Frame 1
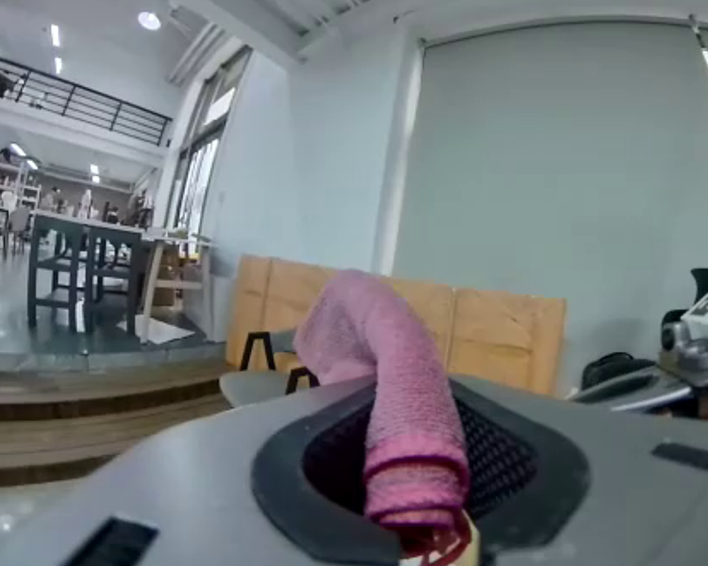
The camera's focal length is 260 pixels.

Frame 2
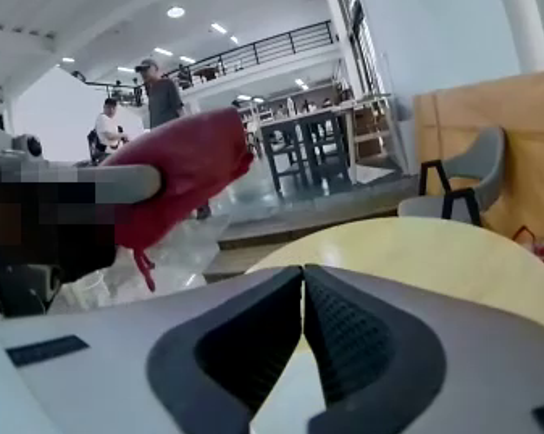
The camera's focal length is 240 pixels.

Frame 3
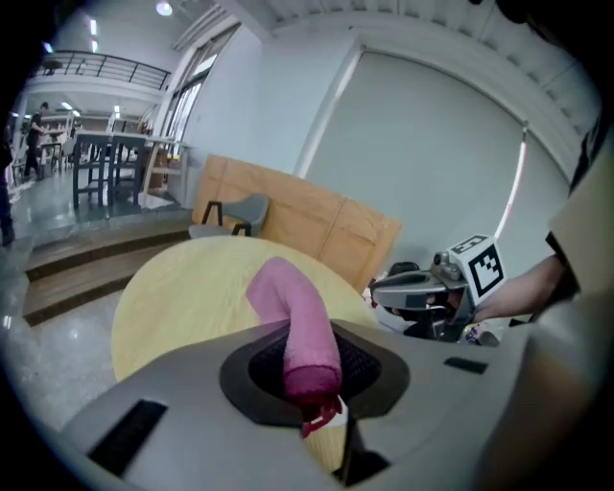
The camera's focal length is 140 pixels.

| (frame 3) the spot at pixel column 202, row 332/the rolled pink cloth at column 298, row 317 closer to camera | The rolled pink cloth at column 298, row 317. |
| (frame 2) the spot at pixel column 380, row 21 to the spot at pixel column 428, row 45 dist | 118.9 cm. |
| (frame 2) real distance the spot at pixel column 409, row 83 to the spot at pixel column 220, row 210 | 248.0 cm. |
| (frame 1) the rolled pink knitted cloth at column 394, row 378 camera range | 8.7 cm. |
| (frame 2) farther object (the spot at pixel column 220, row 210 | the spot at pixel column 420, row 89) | The spot at pixel column 220, row 210. |
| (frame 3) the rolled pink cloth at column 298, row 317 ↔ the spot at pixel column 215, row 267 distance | 32.4 cm. |
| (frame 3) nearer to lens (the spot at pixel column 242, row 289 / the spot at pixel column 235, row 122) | The spot at pixel column 242, row 289. |
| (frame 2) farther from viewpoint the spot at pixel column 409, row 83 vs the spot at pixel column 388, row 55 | The spot at pixel column 388, row 55. |
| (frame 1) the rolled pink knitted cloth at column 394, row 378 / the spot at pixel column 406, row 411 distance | 1.5 cm. |
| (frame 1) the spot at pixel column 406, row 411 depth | 7.4 cm. |
